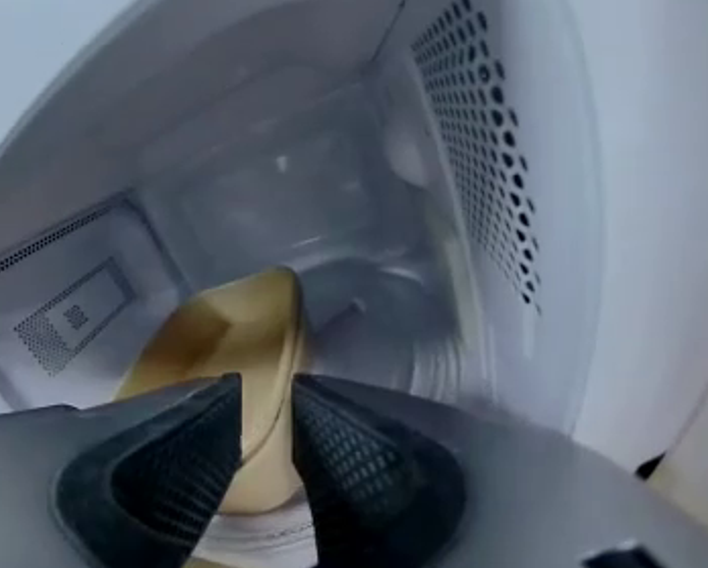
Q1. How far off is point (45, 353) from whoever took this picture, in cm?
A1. about 18.9 centimetres

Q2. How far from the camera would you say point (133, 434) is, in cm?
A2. about 5.8 centimetres

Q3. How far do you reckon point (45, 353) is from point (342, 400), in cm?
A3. about 28.6 centimetres

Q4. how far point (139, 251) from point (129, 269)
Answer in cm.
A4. about 2.6 centimetres

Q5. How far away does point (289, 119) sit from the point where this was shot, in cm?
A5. about 25.5 centimetres

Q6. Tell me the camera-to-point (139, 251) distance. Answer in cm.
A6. about 30.4 centimetres

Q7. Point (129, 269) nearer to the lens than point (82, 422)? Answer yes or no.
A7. no

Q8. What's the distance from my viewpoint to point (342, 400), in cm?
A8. about 9.2 centimetres

